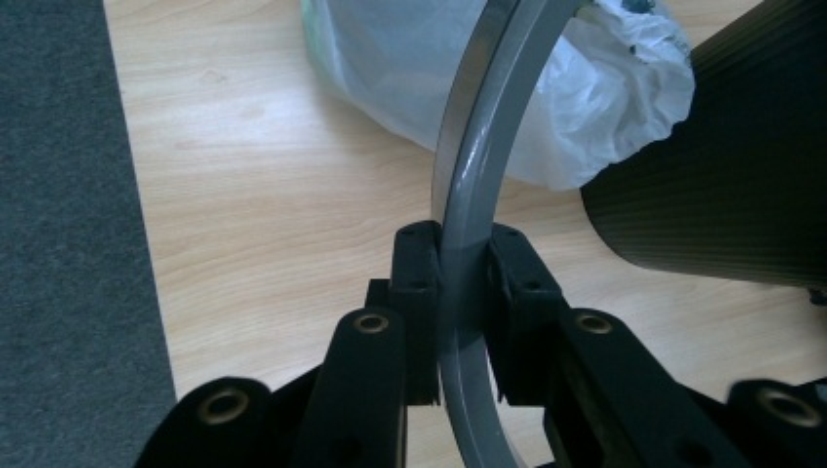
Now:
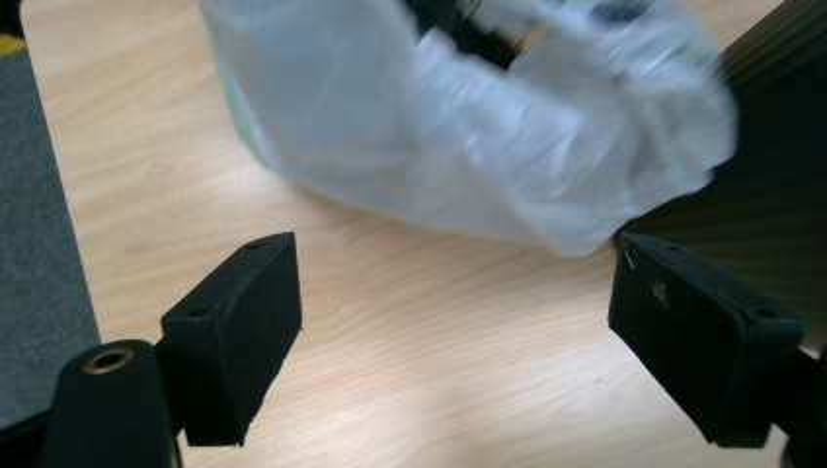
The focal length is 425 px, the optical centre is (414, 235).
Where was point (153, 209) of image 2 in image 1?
[204, 112]
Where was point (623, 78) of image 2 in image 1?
[636, 48]
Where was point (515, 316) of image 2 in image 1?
hidden
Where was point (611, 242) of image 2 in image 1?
[580, 196]
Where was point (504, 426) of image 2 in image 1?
hidden
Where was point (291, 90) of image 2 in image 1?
[398, 18]
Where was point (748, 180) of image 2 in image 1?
[692, 140]
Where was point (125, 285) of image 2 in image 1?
[172, 176]
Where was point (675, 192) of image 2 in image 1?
[647, 141]
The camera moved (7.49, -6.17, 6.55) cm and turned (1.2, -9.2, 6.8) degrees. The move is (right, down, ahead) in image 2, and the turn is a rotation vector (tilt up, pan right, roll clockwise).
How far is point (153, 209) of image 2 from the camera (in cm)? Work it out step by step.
In image 1: (204, 112)
Lens distortion: small
Without the rotation = (204, 112) rotated by (-1.2, 9.2, -6.8) degrees = (273, 149)
Disparity in x = 273 - 153 = 120 px
Pixels from centre = 273 - 414 = -141 px
Depth = (focal length * move right - pixels from centre * move ahead) / disparity = (425 * 7.49 - (-141) * 6.55) / 120 = (3183.25 - (-923.55)) / 120 = 4106.8 / 120 = 34.2 cm
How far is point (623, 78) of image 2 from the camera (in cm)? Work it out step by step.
In image 1: (636, 48)
Lens distortion: small
Without the rotation = (636, 48) rotated by (-1.2, 9.2, -6.8) degrees = (702, 9)
Disparity in x = 702 - 623 = 79 px
Pixels from centre = 702 - 414 = 288 px
Depth = (focal length * move right - pixels from centre * move ahead) / disparity = (425 * 7.49 - 288 * 6.55) / 79 = (3183.25 - 1886.4) / 79 = 1296.85 / 79 = 16.4 cm
